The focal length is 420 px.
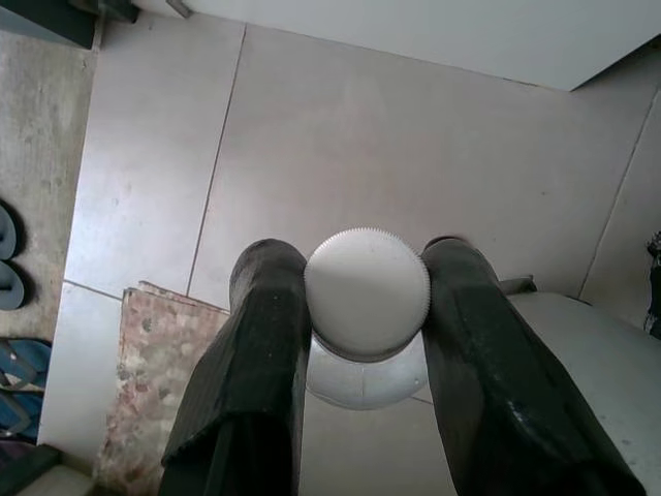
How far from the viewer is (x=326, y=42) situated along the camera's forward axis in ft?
2.06

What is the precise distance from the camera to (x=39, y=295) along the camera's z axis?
0.84m

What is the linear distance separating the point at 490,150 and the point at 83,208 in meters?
0.69

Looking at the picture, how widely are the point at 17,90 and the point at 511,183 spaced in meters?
0.89

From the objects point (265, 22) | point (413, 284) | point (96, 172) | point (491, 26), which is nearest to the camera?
point (413, 284)

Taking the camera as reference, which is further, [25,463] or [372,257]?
[25,463]

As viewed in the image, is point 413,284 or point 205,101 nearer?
point 413,284

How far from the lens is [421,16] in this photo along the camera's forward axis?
0.46 m

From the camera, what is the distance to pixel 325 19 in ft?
1.77

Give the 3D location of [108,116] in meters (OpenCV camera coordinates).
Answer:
(-0.380, -0.219, 0.701)

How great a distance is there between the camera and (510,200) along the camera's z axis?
62.4cm

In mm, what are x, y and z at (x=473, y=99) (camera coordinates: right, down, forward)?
(204, -214, 611)

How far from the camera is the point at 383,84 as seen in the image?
626 millimetres

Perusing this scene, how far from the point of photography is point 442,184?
636mm

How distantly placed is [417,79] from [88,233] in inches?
24.35

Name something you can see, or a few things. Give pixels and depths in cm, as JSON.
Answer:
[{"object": "white-capped bottle", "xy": [367, 293], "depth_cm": 8.2}]

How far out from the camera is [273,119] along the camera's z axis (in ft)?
2.17

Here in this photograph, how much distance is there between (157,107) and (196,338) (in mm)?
396
